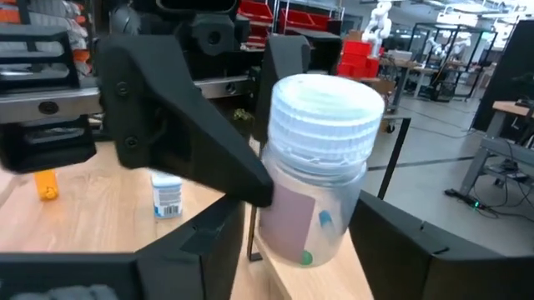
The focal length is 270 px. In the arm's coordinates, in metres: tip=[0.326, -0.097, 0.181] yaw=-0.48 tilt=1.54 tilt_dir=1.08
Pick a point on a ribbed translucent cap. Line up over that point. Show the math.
Ribbed translucent cap: pixel (327, 107)
Spot straight below the gripper: (294, 197)
Error right in the picture ≈ 0.000 m
Error up in the picture ≈ -0.022 m (as if seen from straight overhead; perspective puts the point's pixel above the landing spot)
Picture right, in the arm's axes = (cos(yaw), sin(yaw)) = (cos(-0.48), sin(-0.48)) = (0.887, -0.462)
Picture up, in the arm's axes = (-sin(yaw), cos(yaw)) = (0.462, 0.887)
Move = error right * picture right + error up * picture up = 0.000 * (0.887, -0.462) + (-0.022) * (0.462, 0.887) = (-0.010, -0.020) m
Goal = tip + move = (0.326, -0.097) + (-0.010, -0.020) = (0.316, -0.117) m
Length of the move = sqrt((-0.010)^2 + (-0.020)^2) = 0.022 m
Lined up before moving (within 0.02 m)? 0.022 >= 0.02, so no
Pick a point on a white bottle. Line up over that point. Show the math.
White bottle: pixel (165, 182)
Spot straight below the gripper: (294, 197)
Error right in the picture ≈ -0.133 m
Error up in the picture ≈ 0.221 m
Picture right, in the arm's axes = (cos(yaw), sin(yaw)) = (cos(-0.48), sin(-0.48)) = (0.887, -0.462)
Picture up, in the arm's axes = (-sin(yaw), cos(yaw)) = (0.462, 0.887)
Move = error right * picture right + error up * picture up = -0.133 * (0.887, -0.462) + 0.221 * (0.462, 0.887) = (-0.016, 0.257) m
Goal = tip + move = (0.326, -0.097) + (-0.016, 0.257) = (0.310, 0.160) m
Length of the move = sqrt((-0.016)^2 + 0.257^2) = 0.257 m
Lined up before moving (within 0.02 m)? 0.257 >= 0.02, so no
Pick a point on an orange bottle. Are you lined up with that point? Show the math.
Orange bottle: pixel (51, 196)
Spot straight below the gripper: (294, 197)
Error right in the picture ≈ -0.304 m
Error up in the picture ≈ 0.237 m
Picture right, in the arm's axes = (cos(yaw), sin(yaw)) = (cos(-0.48), sin(-0.48)) = (0.887, -0.462)
Picture up, in the arm's axes = (-sin(yaw), cos(yaw)) = (0.462, 0.887)
Move = error right * picture right + error up * picture up = -0.304 * (0.887, -0.462) + 0.237 * (0.462, 0.887) = (-0.160, 0.351) m
Goal = tip + move = (0.326, -0.097) + (-0.160, 0.351) = (0.166, 0.254) m
Length of the move = sqrt((-0.160)^2 + 0.351^2) = 0.386 m
Lined up (within 0.02 m)? 0.386 >= 0.02, so no
